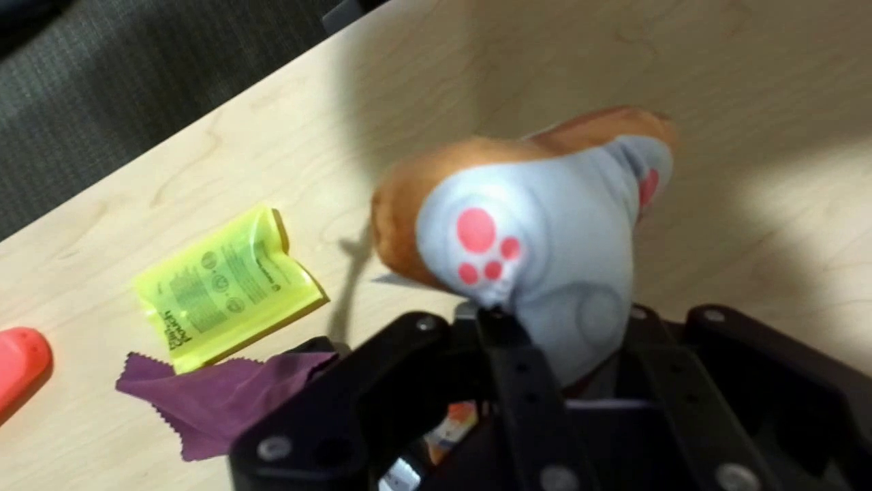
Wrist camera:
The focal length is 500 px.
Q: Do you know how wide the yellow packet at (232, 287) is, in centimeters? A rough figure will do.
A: About 6 cm across.
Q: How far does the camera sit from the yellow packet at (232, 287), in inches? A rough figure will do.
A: That's 10 in.
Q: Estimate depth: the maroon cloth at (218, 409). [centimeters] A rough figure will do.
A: Depth: 24 cm.
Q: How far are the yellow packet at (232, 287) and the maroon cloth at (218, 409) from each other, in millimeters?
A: ~62 mm
